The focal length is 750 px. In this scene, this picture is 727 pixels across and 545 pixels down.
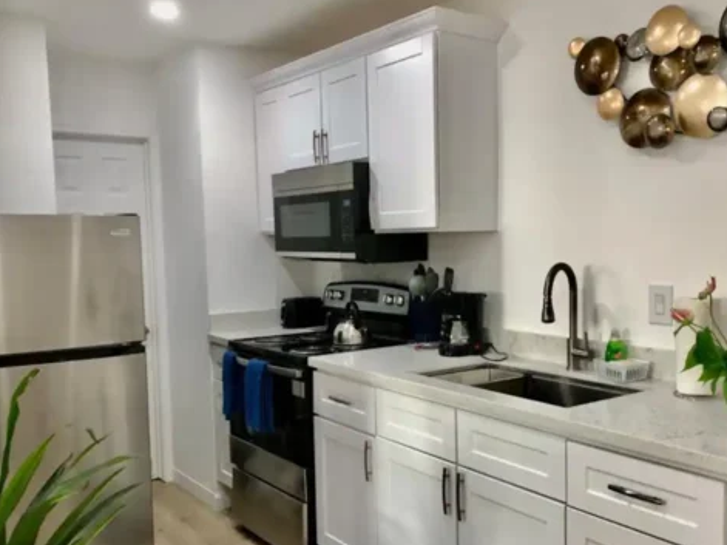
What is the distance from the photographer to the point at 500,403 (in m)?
2.16

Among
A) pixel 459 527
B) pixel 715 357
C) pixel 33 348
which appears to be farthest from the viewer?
pixel 33 348

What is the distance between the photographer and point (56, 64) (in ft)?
13.4

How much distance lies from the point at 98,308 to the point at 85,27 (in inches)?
58.3

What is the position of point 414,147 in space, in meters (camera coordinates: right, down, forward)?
(0.20, -0.49, 2.93)

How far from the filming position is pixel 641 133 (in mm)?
2405

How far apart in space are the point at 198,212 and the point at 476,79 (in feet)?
5.69

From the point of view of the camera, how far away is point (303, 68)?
358 cm

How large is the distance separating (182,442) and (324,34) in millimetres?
2389

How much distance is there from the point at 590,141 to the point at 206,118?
2.10 meters

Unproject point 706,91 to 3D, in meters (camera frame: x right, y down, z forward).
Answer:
(1.02, -0.54, 2.20)

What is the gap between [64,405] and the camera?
2872 mm

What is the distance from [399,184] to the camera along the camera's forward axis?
3.03 metres

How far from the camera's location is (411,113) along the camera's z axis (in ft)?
9.62

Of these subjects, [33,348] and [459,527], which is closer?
[459,527]

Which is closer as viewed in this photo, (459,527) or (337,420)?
(459,527)

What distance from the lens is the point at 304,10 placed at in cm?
339

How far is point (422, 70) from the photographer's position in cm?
287

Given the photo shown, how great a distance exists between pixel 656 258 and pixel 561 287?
44 centimetres

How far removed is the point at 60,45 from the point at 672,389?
11.1 feet

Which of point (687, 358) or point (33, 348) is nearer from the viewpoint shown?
point (687, 358)

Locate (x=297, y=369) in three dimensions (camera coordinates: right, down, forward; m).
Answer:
(-0.27, 0.40, 3.08)

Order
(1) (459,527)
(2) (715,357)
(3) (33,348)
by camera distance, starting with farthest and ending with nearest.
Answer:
(3) (33,348) > (1) (459,527) > (2) (715,357)
